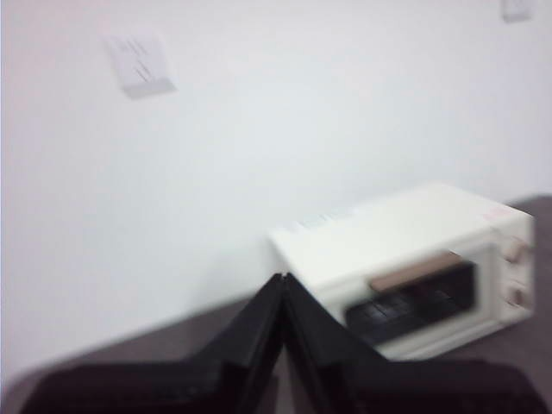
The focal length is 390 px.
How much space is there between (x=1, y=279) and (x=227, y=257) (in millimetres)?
427

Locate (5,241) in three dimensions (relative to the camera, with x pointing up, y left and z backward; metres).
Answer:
(-0.062, 0.508, -0.720)

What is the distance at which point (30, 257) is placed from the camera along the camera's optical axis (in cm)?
74.2

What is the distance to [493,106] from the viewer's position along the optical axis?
98.2cm

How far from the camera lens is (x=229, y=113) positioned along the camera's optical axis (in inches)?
30.97

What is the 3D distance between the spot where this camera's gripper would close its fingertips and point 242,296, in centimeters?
79.9

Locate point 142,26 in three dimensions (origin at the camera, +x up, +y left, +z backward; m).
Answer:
(0.321, 0.248, -0.697)

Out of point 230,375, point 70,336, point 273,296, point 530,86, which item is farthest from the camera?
point 530,86

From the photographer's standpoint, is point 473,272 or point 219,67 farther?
point 219,67

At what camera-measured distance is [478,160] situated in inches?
40.08

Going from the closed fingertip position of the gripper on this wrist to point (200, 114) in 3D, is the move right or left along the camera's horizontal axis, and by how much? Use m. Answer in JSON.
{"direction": "left", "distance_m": 0.162}

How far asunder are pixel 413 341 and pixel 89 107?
67.6cm

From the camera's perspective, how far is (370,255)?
0.55 m

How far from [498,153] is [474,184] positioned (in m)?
0.10

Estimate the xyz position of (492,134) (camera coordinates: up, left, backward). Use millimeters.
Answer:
(188, -538, -1008)

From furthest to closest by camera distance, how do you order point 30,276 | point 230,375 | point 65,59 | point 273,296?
point 30,276
point 65,59
point 273,296
point 230,375

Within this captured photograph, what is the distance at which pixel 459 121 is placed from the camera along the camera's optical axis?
0.96m

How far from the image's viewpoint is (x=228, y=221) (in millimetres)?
853

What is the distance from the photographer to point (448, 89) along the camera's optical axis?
927 millimetres

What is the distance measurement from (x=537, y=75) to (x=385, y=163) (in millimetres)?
467

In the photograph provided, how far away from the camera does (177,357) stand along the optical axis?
741 mm

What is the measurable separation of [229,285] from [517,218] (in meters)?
0.59

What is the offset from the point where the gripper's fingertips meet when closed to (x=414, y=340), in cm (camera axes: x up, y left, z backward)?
(-17.1, -19.8, -47.0)

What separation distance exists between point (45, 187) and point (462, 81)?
925mm

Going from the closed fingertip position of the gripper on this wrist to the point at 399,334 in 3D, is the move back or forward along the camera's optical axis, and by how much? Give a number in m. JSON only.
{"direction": "forward", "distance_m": 0.458}

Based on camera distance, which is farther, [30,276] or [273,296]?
[30,276]

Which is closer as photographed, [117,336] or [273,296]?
[273,296]
